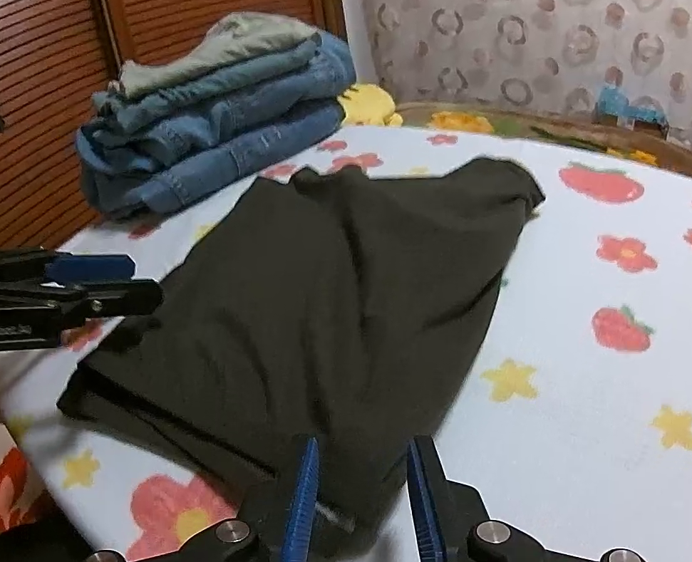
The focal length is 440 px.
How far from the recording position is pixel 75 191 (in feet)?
2.380

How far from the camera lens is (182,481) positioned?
16.7cm

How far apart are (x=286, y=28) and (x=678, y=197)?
0.405 m

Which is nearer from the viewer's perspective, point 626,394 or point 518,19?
point 626,394

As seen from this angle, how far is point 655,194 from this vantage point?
321 millimetres

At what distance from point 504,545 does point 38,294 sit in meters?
0.196

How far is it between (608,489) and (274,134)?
16.17 inches

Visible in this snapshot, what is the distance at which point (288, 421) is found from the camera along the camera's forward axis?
17.1cm

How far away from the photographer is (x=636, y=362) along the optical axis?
17.3cm

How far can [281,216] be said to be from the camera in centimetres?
30.8

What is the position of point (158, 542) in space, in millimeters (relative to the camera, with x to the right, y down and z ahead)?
(-75, 100, 144)

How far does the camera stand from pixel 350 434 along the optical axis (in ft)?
0.517

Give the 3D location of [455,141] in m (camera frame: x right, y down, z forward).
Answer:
(0.117, -0.154, 0.465)

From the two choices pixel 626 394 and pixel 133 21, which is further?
pixel 133 21

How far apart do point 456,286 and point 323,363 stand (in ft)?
0.257

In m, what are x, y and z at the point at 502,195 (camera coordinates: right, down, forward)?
(0.106, -0.060, 0.291)

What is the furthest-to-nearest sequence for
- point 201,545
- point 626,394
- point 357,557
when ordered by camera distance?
point 626,394 > point 357,557 > point 201,545

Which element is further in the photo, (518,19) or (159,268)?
(518,19)

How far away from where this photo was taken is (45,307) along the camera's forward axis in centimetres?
16.3

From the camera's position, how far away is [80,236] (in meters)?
0.386

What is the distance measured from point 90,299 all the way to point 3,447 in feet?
1.741

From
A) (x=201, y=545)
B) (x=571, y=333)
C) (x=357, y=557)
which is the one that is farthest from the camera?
(x=571, y=333)

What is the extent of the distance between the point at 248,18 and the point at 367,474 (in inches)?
18.86
